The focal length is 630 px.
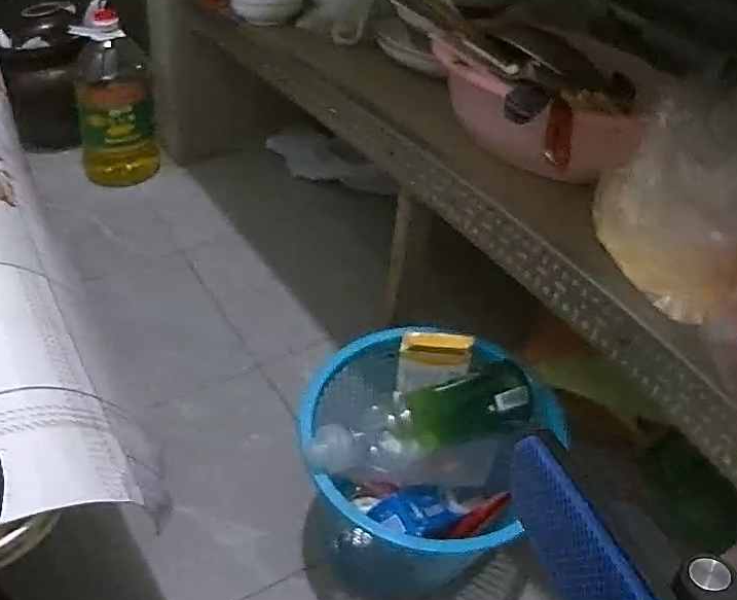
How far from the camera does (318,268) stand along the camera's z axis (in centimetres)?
103.2

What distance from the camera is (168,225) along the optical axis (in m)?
1.075

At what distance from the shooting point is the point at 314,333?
920 millimetres

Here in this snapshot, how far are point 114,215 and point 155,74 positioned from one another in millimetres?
295

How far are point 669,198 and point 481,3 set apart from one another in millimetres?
373

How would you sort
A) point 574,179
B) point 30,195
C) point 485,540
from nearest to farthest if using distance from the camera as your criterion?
point 30,195 < point 485,540 < point 574,179

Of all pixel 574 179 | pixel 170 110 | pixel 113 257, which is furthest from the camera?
pixel 170 110

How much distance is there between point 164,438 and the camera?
75.0 centimetres

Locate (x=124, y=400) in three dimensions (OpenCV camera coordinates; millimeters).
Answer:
(-111, 48, 274)

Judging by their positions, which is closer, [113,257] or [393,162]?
[393,162]

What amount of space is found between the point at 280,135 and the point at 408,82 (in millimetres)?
594

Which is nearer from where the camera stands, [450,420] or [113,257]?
[450,420]

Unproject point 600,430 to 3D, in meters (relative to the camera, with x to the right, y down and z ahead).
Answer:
(0.305, 0.168, 0.772)

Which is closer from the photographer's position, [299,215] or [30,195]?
[30,195]

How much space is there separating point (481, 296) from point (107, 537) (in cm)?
65.8

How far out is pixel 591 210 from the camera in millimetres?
566

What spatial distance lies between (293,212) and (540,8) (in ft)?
1.945

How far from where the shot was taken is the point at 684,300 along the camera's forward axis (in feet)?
1.538

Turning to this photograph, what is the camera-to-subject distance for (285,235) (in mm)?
1086

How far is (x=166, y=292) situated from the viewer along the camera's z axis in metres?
0.947

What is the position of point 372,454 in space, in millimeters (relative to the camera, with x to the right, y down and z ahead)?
(6, 133, 538)

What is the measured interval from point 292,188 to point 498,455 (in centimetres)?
76.2

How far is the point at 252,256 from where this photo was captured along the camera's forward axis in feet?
3.394
